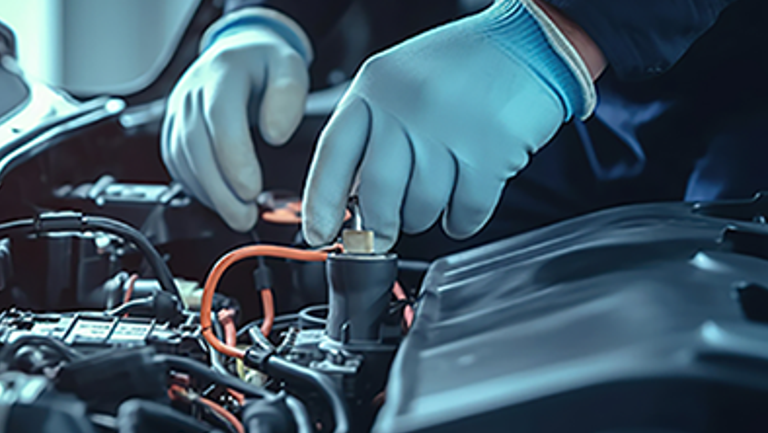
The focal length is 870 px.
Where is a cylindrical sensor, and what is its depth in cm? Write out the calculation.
Pixel: (359, 295)
Opposite edges: (347, 342), (369, 254)
Size in pixels = √((369 - 347)² + (342 - 254)²) = 91 px
Real size ≈ 6.5 cm
Distance = focal length × real size / size in pixels = 870 × 6.5 / 91 = 62.1 cm
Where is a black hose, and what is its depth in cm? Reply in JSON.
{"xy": [71, 227], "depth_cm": 75.9}
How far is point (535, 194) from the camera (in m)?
0.996
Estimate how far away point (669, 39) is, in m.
0.724
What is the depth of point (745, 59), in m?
0.890
